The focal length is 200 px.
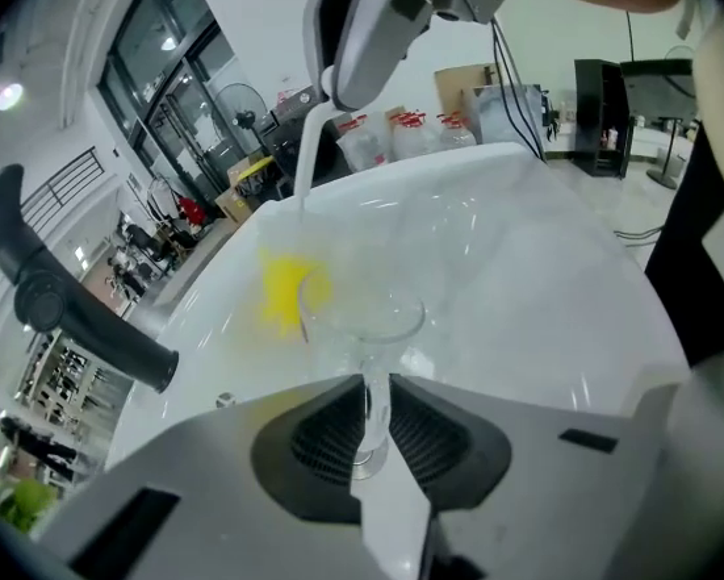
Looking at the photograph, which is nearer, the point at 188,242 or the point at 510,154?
the point at 510,154

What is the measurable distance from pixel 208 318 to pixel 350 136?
1.398 meters

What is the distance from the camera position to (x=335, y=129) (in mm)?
1140

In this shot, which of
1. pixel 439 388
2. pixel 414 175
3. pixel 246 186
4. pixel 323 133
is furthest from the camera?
pixel 246 186

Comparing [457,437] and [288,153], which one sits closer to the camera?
[457,437]

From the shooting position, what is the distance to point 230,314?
6.69 inches

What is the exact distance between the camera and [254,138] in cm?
205.5

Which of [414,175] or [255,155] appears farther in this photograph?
[255,155]

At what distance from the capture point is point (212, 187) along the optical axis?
271.9 cm

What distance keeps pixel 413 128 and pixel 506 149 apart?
113.8 centimetres

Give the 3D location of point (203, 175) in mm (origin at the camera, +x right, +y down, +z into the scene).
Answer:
(-2717, -1889, 2554)

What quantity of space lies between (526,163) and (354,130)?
134.3 cm

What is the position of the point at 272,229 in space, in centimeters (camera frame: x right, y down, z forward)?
(-12.2, -8.1, 25.2)

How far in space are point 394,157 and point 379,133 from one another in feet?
0.675

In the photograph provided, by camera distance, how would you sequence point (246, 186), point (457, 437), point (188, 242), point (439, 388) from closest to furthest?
1. point (457, 437)
2. point (439, 388)
3. point (246, 186)
4. point (188, 242)

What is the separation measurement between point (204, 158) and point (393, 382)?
399.7 cm

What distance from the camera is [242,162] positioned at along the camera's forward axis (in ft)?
6.722

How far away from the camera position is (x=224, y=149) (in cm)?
219.8

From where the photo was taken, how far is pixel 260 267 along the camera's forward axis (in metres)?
0.204

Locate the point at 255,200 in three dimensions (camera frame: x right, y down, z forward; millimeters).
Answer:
(-1168, -960, 1906)

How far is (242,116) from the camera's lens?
1.505 metres

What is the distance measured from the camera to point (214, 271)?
0.224m

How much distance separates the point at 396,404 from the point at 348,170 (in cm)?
155.2
